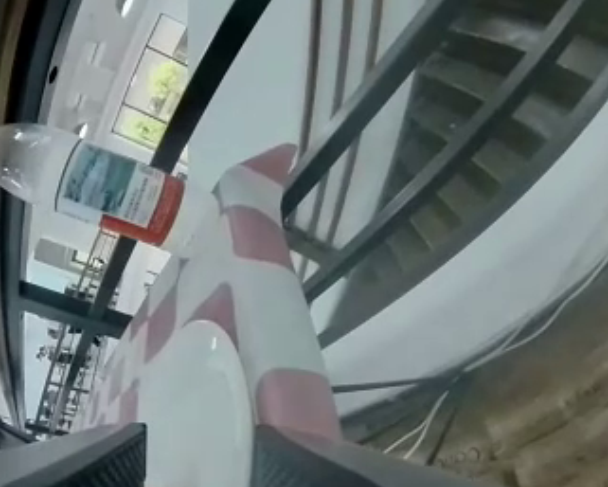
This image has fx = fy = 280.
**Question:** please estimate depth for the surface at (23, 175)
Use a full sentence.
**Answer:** The range from the camera to the surface at (23, 175) is 16.3 centimeters.

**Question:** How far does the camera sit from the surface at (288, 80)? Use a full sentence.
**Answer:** Relative to the camera, the surface at (288, 80) sits at a depth of 174.6 centimeters.

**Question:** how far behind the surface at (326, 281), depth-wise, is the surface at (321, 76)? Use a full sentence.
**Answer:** The depth gap between the surface at (326, 281) and the farther surface at (321, 76) is 119.0 centimeters.

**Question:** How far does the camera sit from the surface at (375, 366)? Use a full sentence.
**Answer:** In camera coordinates, the surface at (375, 366) has a depth of 85.1 centimeters.

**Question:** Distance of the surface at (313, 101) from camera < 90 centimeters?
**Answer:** no

